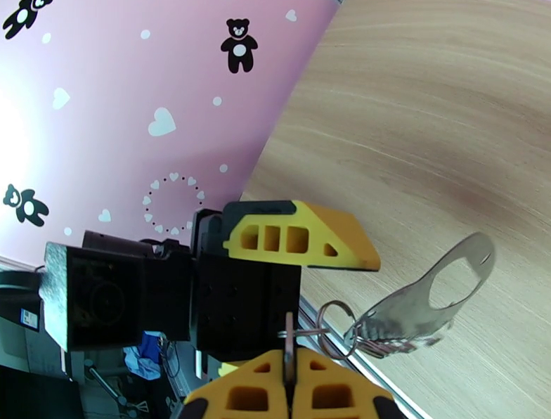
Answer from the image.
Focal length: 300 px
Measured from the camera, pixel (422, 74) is 41 cm away.
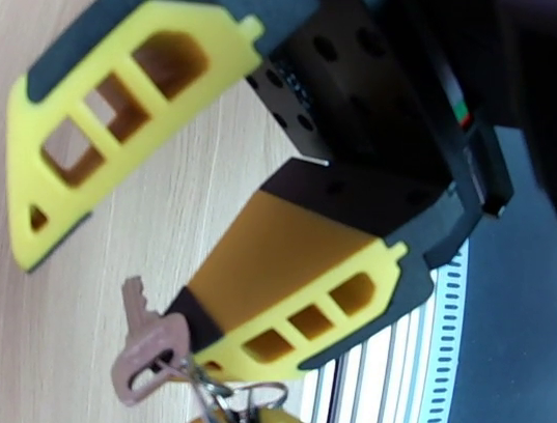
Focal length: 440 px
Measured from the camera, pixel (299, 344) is 10 cm away.
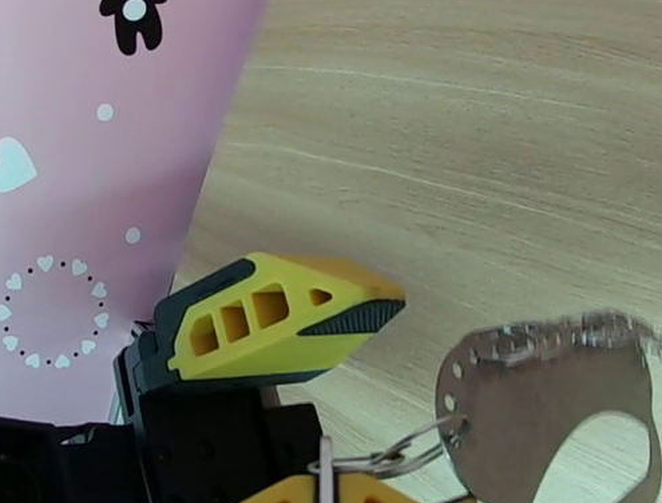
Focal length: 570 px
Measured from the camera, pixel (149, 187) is 75 cm away.
